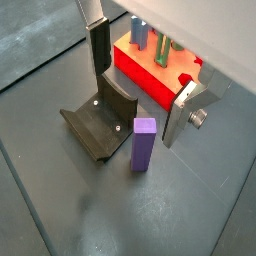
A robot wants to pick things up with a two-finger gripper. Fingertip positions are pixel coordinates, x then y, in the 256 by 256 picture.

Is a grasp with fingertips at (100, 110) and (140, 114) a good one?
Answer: No

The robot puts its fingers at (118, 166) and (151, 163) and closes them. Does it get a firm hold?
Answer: No

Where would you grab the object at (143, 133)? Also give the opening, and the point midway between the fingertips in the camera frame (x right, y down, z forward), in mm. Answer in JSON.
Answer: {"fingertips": [[123, 145], [157, 127]], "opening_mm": 62, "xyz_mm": [26, 10, 254]}

